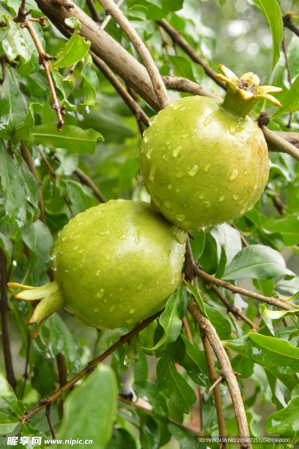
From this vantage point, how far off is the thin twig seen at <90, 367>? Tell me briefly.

I'd say 368 mm.

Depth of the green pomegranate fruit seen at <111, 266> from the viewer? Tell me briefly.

Maybe 323 mm.

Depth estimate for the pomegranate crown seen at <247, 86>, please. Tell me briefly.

Approximately 325 mm.

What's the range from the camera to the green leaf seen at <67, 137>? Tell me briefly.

It's roughly 389 mm from the lens.

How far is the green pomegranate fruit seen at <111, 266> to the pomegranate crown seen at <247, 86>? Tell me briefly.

Roughly 123 mm.

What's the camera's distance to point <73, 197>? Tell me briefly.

About 507 mm from the camera.

